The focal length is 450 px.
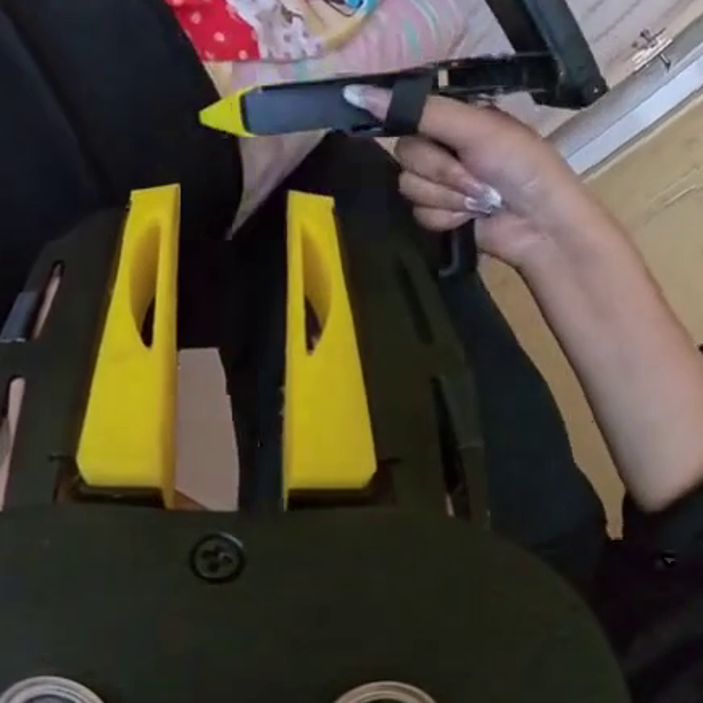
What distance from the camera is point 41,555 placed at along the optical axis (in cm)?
4.8

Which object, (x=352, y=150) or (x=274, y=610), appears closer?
(x=274, y=610)

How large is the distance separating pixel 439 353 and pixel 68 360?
0.069 m

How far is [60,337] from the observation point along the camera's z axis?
0.241 feet

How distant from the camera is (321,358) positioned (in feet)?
0.275

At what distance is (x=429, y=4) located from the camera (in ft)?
2.110

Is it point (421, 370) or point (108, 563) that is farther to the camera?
point (421, 370)

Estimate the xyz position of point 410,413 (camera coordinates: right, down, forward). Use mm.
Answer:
(10, 11, 81)

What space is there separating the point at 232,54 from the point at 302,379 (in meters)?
0.256

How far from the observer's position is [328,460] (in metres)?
0.073

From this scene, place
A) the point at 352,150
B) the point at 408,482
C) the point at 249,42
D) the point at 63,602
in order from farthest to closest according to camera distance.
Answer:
the point at 352,150
the point at 249,42
the point at 408,482
the point at 63,602

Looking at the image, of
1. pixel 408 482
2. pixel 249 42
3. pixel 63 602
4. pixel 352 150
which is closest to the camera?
pixel 63 602

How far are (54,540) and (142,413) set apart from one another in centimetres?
2.6

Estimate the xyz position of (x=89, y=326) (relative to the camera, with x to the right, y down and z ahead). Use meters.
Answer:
(-0.048, -0.002, 0.076)

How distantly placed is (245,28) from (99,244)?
251 millimetres

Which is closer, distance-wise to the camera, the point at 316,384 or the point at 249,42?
the point at 316,384

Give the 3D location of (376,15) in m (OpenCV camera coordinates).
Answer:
(0.051, -0.393, 0.451)

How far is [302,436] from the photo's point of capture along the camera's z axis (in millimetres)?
75

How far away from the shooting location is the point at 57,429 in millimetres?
64

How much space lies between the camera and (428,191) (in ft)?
0.726

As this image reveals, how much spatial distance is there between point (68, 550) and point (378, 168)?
0.338 metres

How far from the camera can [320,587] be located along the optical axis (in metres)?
0.055

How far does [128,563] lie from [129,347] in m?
0.039
